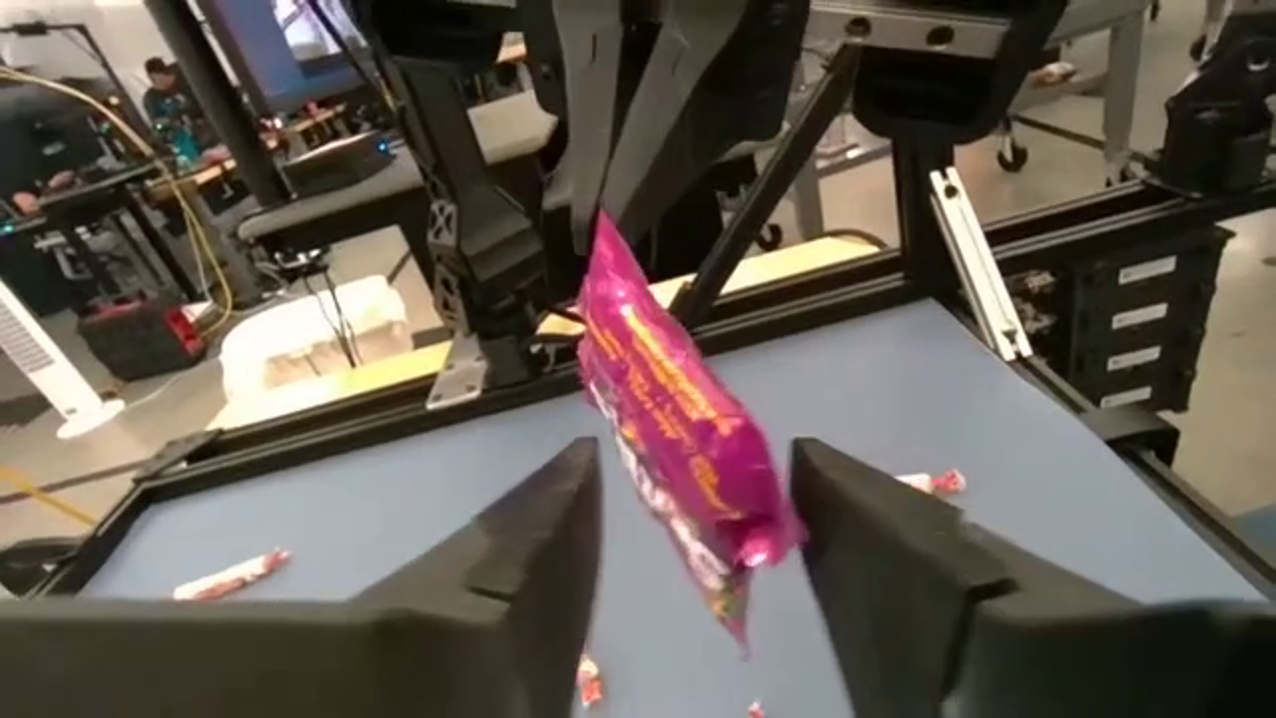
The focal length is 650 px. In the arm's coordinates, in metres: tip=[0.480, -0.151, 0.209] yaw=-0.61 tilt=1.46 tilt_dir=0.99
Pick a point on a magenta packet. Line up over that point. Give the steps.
Magenta packet: pixel (698, 461)
Going straight down, the gripper lands at: (702, 477)
Gap right in the picture ≈ 0.001 m
Gap up in the picture ≈ -0.004 m
Picture right, in the arm's axes = (cos(yaw), sin(yaw)) = (cos(-0.61), sin(-0.61)) = (0.820, -0.573)
Picture up, in the arm's axes = (-sin(yaw), cos(yaw)) = (0.573, 0.820)
Move = gap right × picture right + gap up × picture up = 0.001 × (0.820, -0.573) + (-0.004) × (0.573, 0.820) = (-0.001, -0.004) m
New position = tip + move = (0.480, -0.151) + (-0.001, -0.004) = (0.479, -0.155) m
Length of the move = √((-0.001)² + (-0.004)²) = 0.004 m
Lined up before moving (within 0.02 m)? 0.004 < 0.02, so yes
